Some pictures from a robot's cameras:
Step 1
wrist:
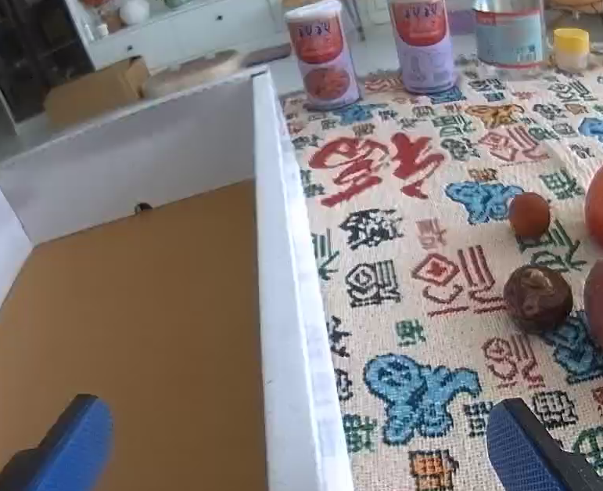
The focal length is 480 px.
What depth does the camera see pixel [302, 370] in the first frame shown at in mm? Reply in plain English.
The z-distance from the camera to pixel [302, 370] in the first frame shown is 150 millimeters.
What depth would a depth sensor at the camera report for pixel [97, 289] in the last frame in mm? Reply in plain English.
The depth of pixel [97, 289] in the last frame is 380 millimeters.
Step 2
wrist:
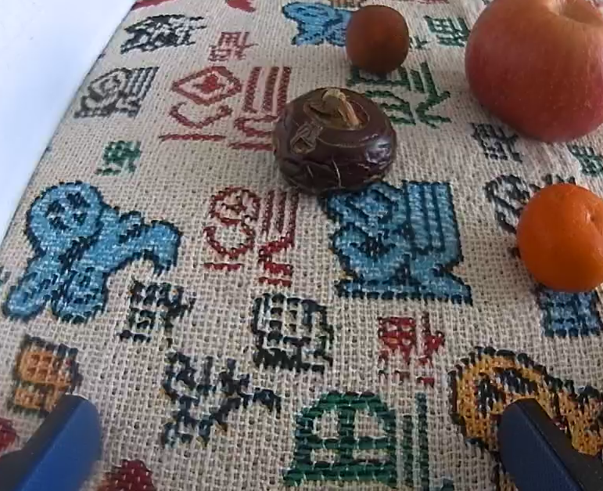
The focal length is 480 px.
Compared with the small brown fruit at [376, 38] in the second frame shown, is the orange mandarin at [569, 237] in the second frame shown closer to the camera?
yes
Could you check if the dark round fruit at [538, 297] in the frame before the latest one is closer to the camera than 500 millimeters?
yes
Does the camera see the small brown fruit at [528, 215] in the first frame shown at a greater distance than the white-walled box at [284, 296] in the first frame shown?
yes
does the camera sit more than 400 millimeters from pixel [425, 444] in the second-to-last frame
no
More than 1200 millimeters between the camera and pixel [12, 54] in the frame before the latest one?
yes
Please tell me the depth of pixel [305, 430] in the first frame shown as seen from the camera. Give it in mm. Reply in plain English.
The camera is separated from pixel [305, 430] in the first frame shown by 133 millimeters.
